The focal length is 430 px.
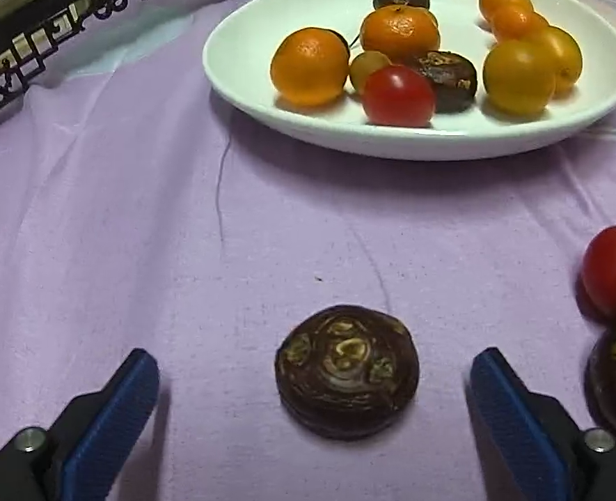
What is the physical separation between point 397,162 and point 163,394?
13.6 cm

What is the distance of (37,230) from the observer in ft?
0.65

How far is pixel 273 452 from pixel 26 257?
161mm

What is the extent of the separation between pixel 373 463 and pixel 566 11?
30.0cm

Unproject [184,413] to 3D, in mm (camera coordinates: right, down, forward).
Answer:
(-40, 53, 128)

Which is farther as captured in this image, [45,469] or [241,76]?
[241,76]

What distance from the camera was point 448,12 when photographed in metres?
0.28

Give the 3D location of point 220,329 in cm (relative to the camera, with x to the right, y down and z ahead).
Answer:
(-3.0, 2.8, 14.7)

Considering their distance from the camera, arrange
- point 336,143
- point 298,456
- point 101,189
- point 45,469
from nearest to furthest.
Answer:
point 45,469, point 298,456, point 336,143, point 101,189

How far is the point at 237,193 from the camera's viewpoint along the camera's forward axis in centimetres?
19.0

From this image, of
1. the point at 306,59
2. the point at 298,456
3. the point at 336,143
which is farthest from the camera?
the point at 306,59

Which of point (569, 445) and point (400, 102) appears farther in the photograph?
point (400, 102)

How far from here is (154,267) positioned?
0.17 metres

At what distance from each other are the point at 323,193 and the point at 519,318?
9.5 cm

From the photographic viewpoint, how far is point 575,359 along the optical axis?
0.380 feet

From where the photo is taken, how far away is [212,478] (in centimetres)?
11.3

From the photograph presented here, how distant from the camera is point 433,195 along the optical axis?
0.17 meters

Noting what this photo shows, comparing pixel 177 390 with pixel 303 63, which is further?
pixel 303 63

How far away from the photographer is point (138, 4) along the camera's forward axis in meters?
0.36

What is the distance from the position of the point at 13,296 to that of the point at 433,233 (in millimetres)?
196

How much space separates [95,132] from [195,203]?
134mm

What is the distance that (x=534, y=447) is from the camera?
73 mm

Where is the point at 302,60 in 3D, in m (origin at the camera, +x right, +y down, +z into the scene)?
(-0.003, -0.090, 0.189)
